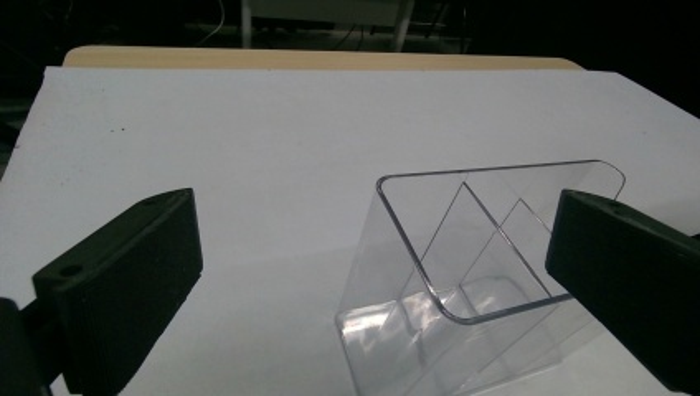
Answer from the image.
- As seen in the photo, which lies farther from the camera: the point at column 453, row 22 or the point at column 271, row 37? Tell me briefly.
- My answer is the point at column 453, row 22.
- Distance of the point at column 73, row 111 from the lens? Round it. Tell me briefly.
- Close to 0.28 m.
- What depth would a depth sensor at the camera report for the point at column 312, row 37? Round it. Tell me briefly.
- Maybe 1.94 m.
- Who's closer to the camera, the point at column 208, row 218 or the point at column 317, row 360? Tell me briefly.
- Pretty sure it's the point at column 317, row 360.
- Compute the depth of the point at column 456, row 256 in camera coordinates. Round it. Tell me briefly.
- Its depth is about 0.19 m.
